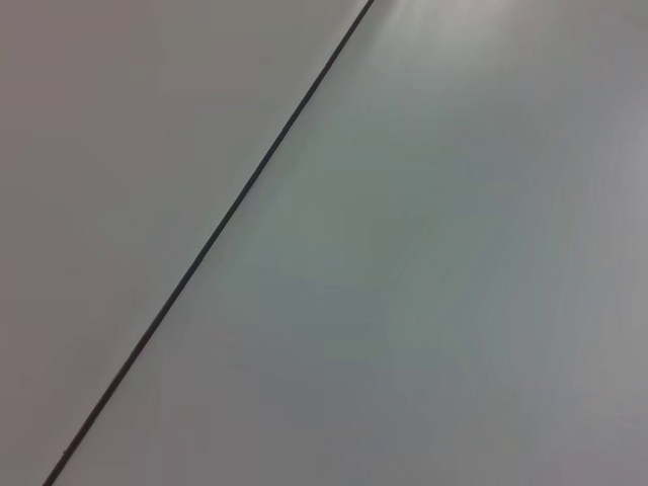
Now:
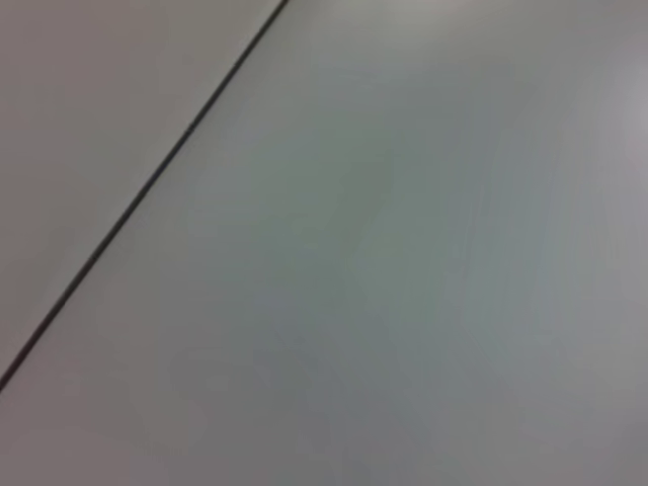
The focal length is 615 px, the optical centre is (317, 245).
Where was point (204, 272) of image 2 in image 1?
[252, 338]
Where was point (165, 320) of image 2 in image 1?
[218, 384]
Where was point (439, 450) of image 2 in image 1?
out of view
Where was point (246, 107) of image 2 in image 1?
[287, 183]
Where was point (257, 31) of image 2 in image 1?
[296, 113]
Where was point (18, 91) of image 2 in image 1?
[90, 183]
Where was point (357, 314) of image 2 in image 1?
[397, 375]
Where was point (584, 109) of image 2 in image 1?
[607, 172]
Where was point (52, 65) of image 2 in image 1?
[118, 158]
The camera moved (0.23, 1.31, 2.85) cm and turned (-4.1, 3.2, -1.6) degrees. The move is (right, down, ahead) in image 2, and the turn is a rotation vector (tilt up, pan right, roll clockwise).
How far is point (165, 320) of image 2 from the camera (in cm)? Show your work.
In image 1: (218, 384)
Lens distortion: small
Without the rotation = (218, 384) rotated by (4.1, -3.2, 1.6) degrees = (181, 336)
Parallax in x = 181 - 165 = 16 px
Pixels from centre = 181 - 317 = -136 px
Depth = (focal length * move right - pixels from centre * move ahead) / parallax = (615 * 0.23 - (-136) * 2.85) / 16 = (141.45 - (-387.6)) / 16 = 529.05 / 16 = 33.1 cm
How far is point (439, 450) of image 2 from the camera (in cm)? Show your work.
In image 1: out of view, so can't triangulate
Depth: about 32.9 cm
